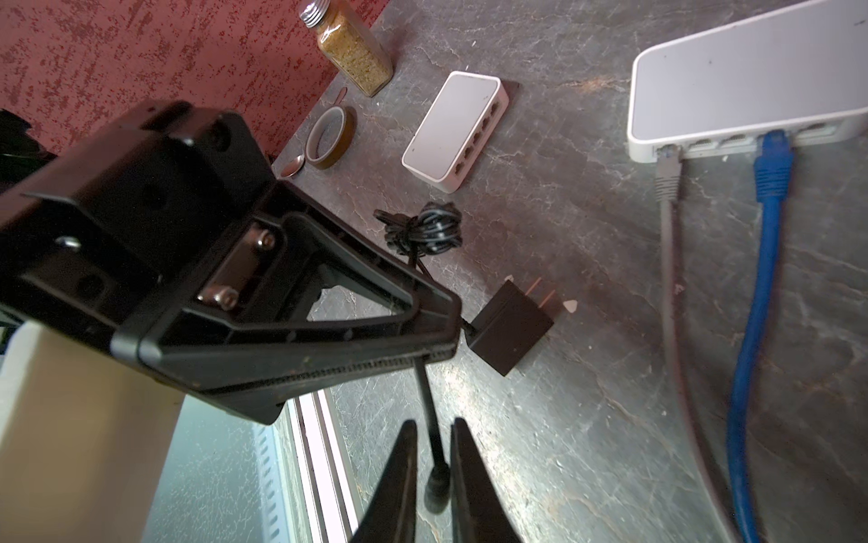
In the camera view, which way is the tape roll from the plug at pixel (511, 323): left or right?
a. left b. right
a.
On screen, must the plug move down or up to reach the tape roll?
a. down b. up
b.
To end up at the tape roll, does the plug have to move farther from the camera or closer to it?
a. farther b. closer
a.
